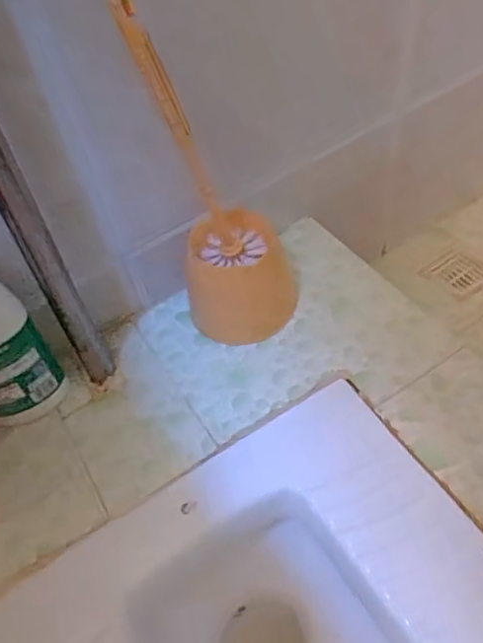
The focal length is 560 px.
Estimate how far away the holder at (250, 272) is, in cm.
64.1
